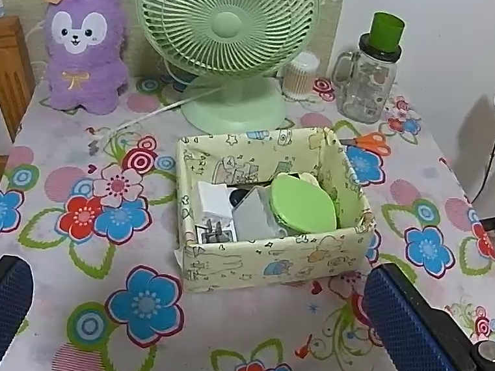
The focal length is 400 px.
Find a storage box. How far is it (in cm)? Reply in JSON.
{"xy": [222, 159], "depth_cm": 48.0}
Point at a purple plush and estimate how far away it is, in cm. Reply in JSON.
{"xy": [85, 27], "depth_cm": 56.9}
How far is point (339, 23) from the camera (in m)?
0.676
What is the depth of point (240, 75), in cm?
52.4
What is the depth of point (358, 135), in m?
0.624
